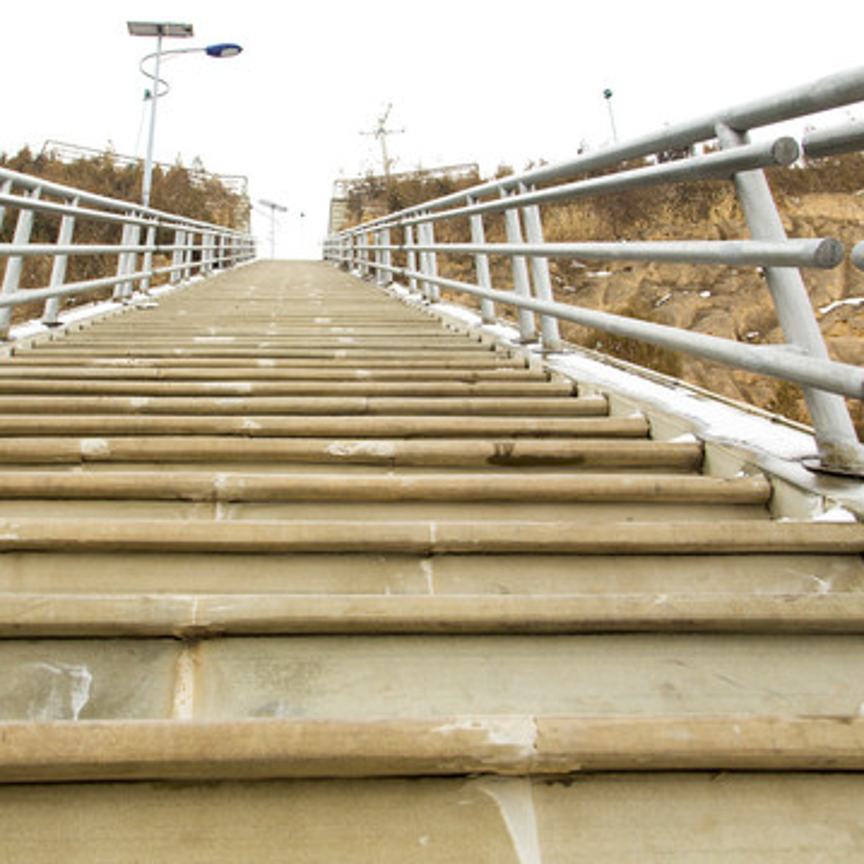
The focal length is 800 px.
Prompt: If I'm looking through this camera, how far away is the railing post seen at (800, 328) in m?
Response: 2.45 m

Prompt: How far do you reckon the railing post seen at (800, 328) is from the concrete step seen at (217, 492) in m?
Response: 1.86 m

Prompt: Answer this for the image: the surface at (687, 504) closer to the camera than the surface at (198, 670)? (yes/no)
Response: no

